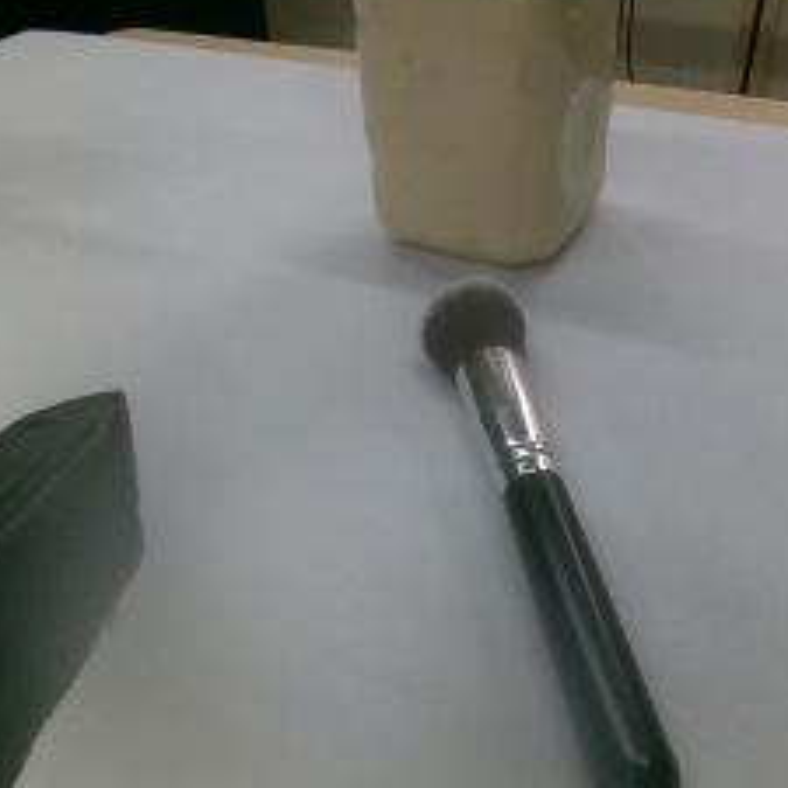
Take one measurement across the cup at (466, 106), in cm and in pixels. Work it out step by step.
True size ≈ 9.1 cm
Edge pixels: (365, 106), (607, 106)
Apparent size = 607 - 365 = 242 px
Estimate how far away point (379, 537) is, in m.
0.201
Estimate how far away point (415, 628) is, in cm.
17.9
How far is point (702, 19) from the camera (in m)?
1.368
